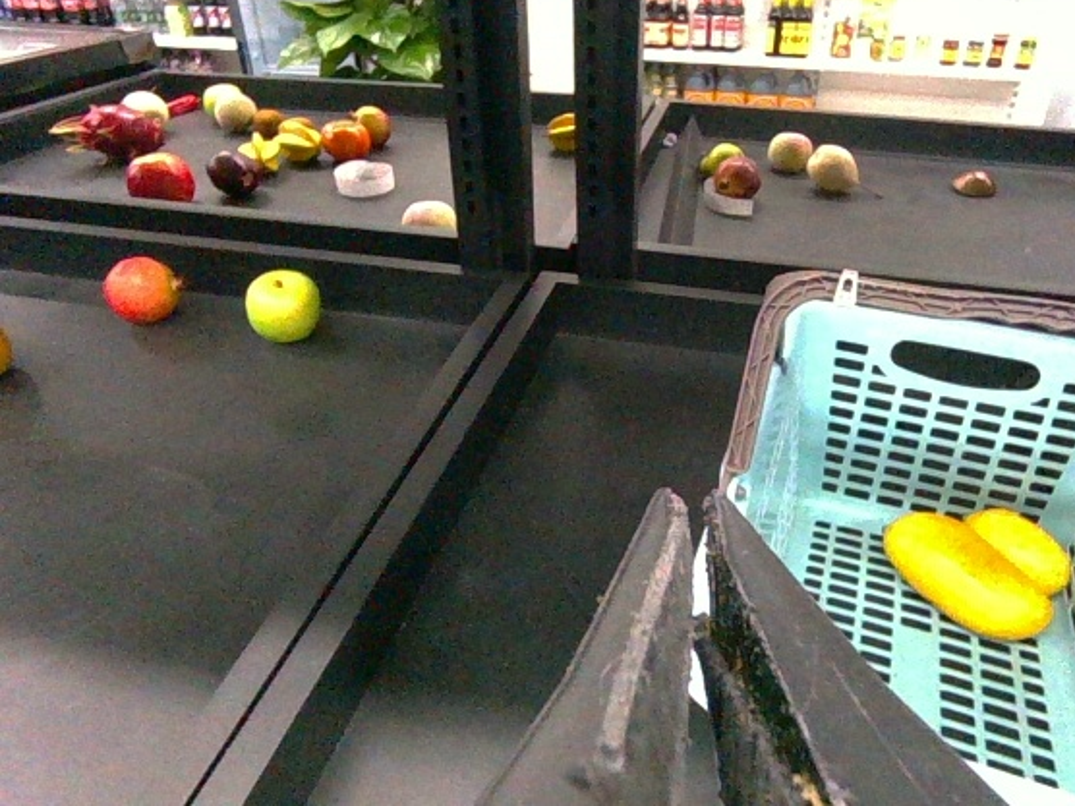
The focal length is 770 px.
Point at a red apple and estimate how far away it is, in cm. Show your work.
Location: (142, 288)
Edges: (127, 319), (157, 260)
Size in pixels = sqrt((157 - 127)**2 + (319 - 260)**2) = 66 px
Real size ~ 8.0 cm
Depth = focal length * real size / size in pixels = 770 * 8.0 / 66 = 93.3 cm
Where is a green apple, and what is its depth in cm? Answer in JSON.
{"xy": [283, 306], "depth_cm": 88.7}
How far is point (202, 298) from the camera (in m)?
1.015
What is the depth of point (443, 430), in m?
0.691
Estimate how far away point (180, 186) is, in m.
1.256
